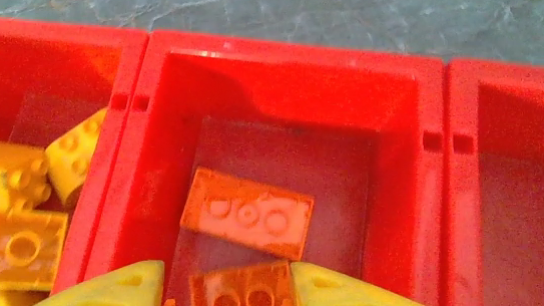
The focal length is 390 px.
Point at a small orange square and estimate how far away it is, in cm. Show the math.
Position in the image: (21, 250)
Edge pixels: (16, 289), (23, 212)
Size in the image = √((23 - 16)² + (289 - 212)²) = 77 px
Actual size ≈ 3.2 cm
Depth = focal length × actual size / size in the image = 390 × 3.2 / 77 = 16.2 cm
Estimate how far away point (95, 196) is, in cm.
14.9
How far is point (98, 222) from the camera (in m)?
0.15
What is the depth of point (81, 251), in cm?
14.2
